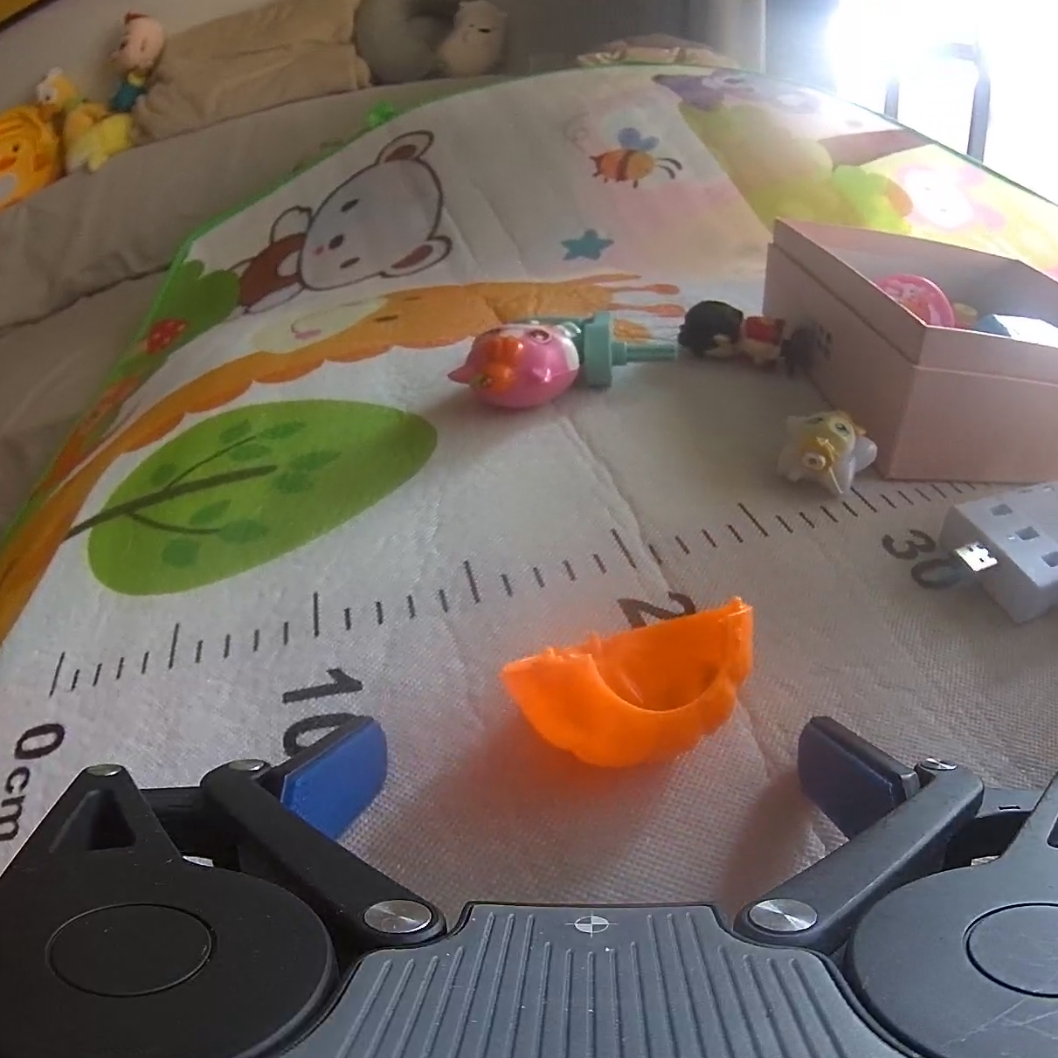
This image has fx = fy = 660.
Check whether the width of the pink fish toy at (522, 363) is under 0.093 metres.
Yep.

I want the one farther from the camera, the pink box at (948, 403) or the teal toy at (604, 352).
teal toy

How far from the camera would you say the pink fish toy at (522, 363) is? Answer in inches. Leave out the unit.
10.2

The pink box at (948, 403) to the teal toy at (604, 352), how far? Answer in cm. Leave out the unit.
15.2

